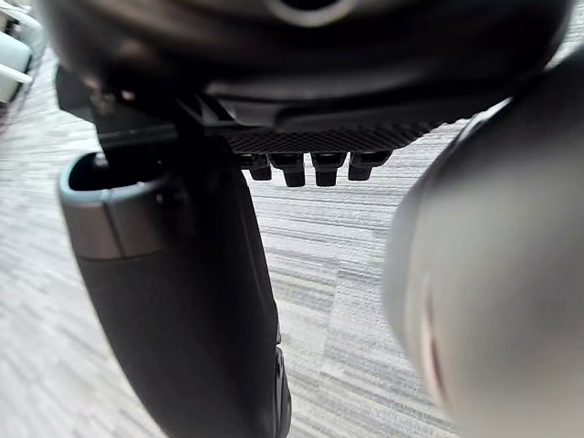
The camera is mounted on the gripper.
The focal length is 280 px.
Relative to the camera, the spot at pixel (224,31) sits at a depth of 0.040 m.
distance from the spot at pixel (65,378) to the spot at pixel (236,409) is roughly 1.295 m
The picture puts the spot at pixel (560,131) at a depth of 0.074 m.
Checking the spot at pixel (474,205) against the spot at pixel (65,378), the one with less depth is the spot at pixel (474,205).
